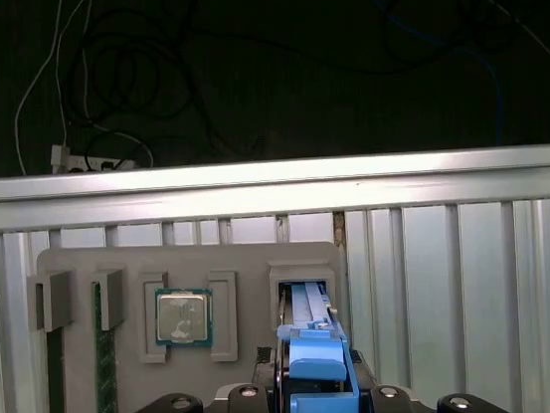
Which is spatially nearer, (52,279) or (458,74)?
(52,279)

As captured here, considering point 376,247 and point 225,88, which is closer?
point 376,247

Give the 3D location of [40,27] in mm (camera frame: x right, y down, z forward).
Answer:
(-669, -511, 1144)

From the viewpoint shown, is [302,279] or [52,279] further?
[52,279]

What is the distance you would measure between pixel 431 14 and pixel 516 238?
1.02 meters

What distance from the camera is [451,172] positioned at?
10.72 inches

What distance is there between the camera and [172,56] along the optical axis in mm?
1113

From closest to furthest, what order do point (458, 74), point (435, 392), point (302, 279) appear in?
point (302, 279)
point (435, 392)
point (458, 74)

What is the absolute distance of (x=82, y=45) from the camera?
1134 mm

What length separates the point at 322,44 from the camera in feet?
3.59

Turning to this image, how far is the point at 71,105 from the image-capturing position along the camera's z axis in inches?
44.77

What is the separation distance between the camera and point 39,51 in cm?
114.5

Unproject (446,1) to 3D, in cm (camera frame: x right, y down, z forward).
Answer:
(48.1, -57.5, 108.5)

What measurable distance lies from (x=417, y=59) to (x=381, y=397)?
115.2 cm

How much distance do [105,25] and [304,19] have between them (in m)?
0.56

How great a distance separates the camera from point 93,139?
113.1 cm

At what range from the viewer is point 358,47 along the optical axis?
1091mm

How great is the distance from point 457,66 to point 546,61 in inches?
10.18

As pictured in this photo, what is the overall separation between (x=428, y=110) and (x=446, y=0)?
0.31m

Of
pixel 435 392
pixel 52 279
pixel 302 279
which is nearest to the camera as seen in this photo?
pixel 302 279

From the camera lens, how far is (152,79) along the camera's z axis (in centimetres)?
111.8

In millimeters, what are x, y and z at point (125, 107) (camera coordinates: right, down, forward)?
(-420, -277, 1124)

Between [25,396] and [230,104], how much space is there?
92.6 cm
